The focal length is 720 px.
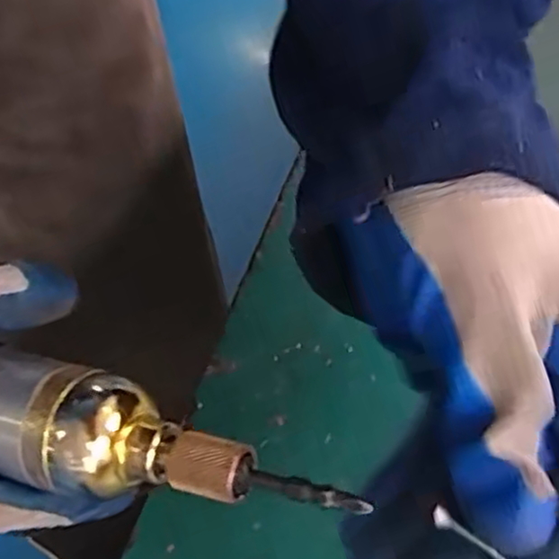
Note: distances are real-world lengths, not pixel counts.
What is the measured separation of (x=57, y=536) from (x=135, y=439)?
68.8 centimetres

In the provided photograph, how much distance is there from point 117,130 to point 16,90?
0.08 m

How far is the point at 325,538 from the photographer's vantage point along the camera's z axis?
0.26 m

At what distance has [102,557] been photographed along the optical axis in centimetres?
83.0

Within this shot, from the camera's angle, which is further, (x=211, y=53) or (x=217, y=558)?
(x=211, y=53)

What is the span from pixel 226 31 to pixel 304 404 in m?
0.61

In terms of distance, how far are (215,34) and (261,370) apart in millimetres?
596

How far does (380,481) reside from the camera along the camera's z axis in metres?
0.22

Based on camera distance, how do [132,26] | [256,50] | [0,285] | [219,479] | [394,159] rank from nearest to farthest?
[394,159] < [219,479] < [0,285] < [132,26] < [256,50]

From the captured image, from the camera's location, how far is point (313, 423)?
292 mm

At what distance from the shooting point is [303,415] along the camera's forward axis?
295 millimetres

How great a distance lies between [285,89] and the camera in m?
0.25

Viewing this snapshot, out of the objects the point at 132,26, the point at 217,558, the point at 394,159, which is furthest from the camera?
the point at 132,26

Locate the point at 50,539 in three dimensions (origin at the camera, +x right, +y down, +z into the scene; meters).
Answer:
(-0.262, 0.299, 0.806)

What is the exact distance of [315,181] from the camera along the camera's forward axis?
0.23 m

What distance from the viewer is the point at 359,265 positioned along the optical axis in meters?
0.23

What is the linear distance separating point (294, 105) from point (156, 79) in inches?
11.37

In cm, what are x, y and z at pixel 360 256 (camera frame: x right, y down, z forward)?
(2.5, -0.6, 22.1)

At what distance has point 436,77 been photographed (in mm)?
180

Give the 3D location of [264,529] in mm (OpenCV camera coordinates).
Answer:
(-6, 96, 268)

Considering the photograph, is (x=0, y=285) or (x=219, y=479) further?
(x=0, y=285)

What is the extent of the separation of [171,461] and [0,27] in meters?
0.29

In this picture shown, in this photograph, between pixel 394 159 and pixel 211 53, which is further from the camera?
pixel 211 53
